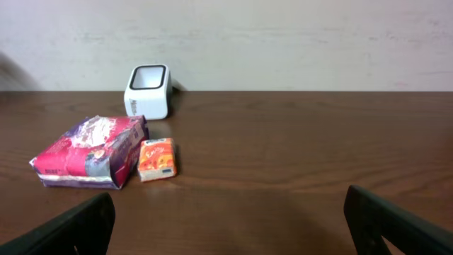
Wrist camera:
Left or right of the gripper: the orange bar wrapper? Left.
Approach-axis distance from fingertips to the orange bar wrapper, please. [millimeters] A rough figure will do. Looks like 197 mm.
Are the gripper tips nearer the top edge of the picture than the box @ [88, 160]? No.
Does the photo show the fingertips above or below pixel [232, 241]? In the photo, the fingertips are above pixel [232, 241].
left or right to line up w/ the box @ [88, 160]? Should be left.
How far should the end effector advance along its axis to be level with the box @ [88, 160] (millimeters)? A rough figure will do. Still 180 mm.
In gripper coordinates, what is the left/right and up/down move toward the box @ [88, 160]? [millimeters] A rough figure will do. It's 178 mm to the left and 93 mm down.
